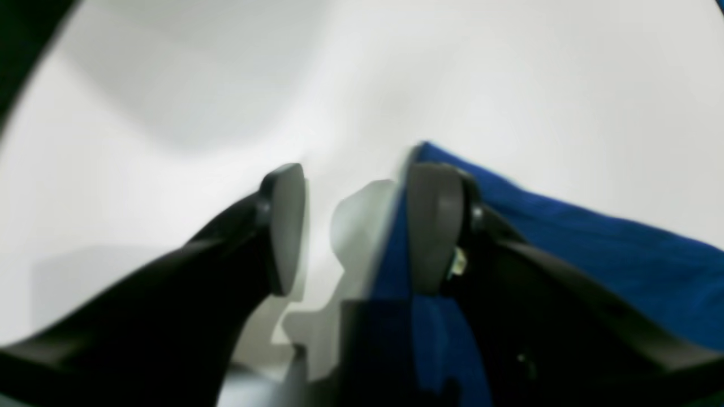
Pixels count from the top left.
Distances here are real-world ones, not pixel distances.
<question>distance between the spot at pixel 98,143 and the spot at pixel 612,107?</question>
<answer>~9.5 inches</answer>
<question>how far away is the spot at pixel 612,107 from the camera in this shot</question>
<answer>~6.5 inches</answer>
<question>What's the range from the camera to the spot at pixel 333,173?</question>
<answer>~5.1 inches</answer>
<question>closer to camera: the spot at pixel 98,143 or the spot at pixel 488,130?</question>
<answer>The spot at pixel 98,143</answer>
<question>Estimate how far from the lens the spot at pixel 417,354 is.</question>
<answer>~4.8 inches</answer>
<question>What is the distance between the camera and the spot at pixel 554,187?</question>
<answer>~5.8 inches</answer>
